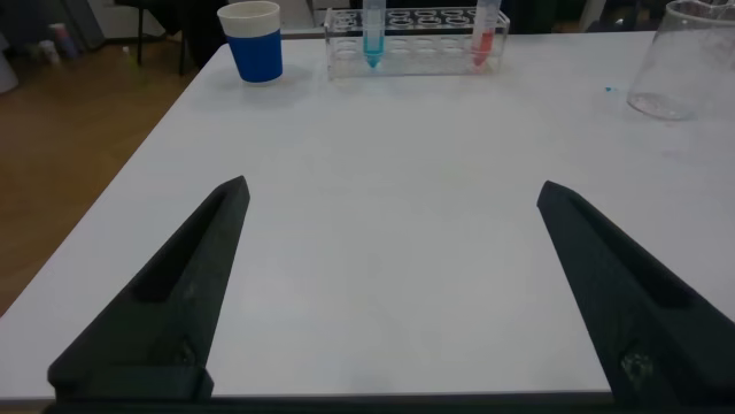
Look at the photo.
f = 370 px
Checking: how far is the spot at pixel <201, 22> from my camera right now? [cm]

That's 200.7cm.

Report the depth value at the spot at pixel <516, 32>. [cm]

The spot at pixel <516, 32> sits about 65.5cm away.

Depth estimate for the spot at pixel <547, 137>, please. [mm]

Around 397mm.

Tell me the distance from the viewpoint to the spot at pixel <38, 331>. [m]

0.245m or so.

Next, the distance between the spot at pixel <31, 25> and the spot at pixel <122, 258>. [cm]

That's roughly 325.0cm.

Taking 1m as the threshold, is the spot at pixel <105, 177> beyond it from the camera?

yes

